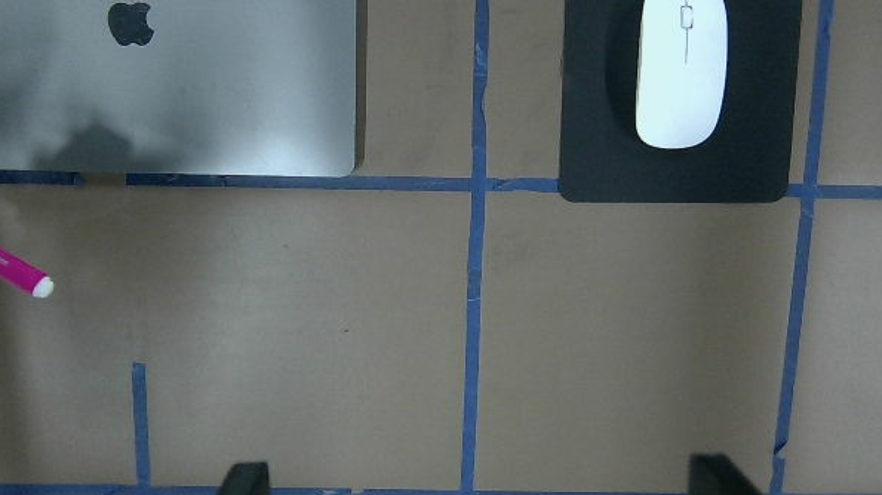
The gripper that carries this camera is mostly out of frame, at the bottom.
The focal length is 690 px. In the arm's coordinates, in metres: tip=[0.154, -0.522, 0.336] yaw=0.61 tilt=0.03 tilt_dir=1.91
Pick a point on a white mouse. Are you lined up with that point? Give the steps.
White mouse: pixel (682, 48)
Where the gripper would land: (438, 264)
Gap right in the image ≈ 0.165 m
Gap up in the image ≈ 0.145 m
Image right, in the arm's axes = (cos(yaw), sin(yaw)) = (cos(0.61), sin(0.61)) = (0.820, 0.573)
Image up, in the arm's axes = (-sin(yaw), cos(yaw)) = (-0.573, 0.820)
Move = gap right × image right + gap up × image up = 0.165 × (0.820, 0.573) + 0.145 × (-0.573, 0.820) = (0.052, 0.213) m
Goal = tip + move = (0.154, -0.522) + (0.052, 0.213) = (0.206, -0.309) m
Distance to move = √(0.052² + 0.213²) = 0.219 m
Lined up (within 0.02 m)? 0.219 ≥ 0.02, so no
